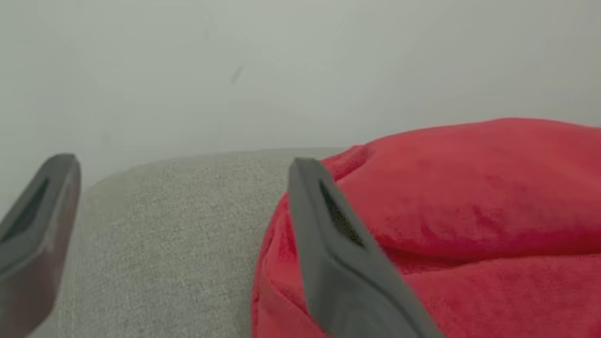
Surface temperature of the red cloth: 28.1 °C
What distance separates the spot at column 530, row 104 from the spot at pixel column 160, row 292, in cm? Number only. -> 50.2
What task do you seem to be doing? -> I may be about to handle a piece of soft fabric, though the exact task isn't clear from this one photo.
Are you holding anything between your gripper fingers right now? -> No, there is nothing held between my gripper fingers.
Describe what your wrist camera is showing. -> Two dark gripper fingers are in front of a rumpled red cloth lying on a grey textured fabric surface, with a plain pale wall behind.
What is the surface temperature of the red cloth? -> 28.1 °C
